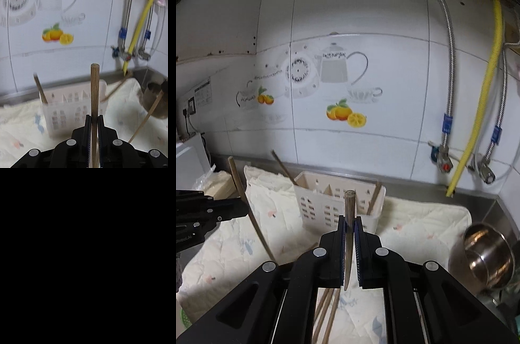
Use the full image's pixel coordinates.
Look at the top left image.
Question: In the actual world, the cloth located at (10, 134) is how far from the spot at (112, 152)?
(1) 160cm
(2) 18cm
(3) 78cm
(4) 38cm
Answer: 4

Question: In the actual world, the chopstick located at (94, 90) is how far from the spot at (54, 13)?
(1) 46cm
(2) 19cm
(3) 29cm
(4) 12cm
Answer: 3

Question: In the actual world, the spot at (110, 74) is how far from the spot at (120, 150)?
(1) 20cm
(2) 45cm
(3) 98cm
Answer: 2

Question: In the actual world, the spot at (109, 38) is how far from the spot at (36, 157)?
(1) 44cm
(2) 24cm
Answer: 1

